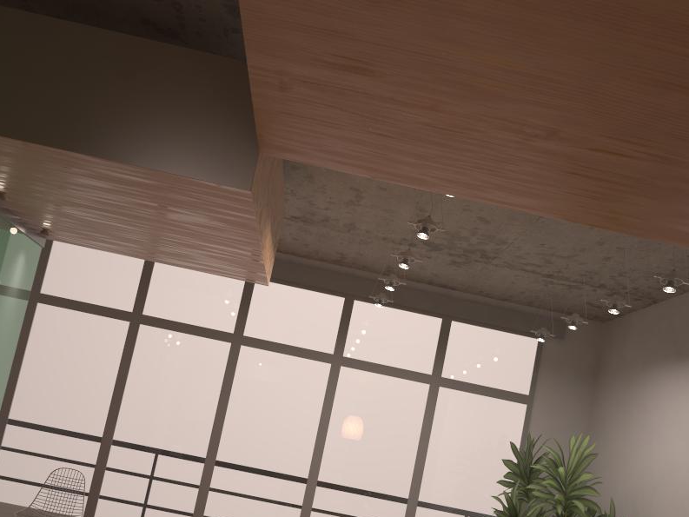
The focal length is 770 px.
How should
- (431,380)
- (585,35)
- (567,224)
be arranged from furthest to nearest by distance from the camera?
(431,380) → (567,224) → (585,35)

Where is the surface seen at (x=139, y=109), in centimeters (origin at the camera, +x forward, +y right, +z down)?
(345, -89, -64)

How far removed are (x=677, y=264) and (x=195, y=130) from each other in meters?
3.83

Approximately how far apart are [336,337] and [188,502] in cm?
218

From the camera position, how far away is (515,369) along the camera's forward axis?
775cm

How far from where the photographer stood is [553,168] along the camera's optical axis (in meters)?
2.94

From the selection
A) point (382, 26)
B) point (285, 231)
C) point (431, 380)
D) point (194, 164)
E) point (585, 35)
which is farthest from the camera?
point (431, 380)

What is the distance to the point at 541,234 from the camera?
5615 millimetres

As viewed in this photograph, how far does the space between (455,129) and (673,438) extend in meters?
4.18

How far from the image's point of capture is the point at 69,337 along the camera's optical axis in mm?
7544

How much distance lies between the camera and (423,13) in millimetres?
2152

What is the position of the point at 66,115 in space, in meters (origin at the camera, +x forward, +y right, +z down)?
(3.43, -1.20, -0.61)

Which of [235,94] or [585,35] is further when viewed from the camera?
[235,94]

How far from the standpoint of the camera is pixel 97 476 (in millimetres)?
7246

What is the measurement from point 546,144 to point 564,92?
38cm

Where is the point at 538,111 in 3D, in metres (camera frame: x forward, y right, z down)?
(2.54, 0.62, -0.47)

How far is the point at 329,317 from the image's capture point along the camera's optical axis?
7.75m

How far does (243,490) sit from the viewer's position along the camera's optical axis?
24.0ft

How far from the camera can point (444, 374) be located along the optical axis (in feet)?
25.2

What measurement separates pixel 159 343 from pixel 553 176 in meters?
5.40

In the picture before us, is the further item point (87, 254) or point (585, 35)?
point (87, 254)

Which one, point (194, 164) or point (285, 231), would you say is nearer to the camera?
point (194, 164)

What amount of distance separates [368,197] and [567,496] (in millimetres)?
2860
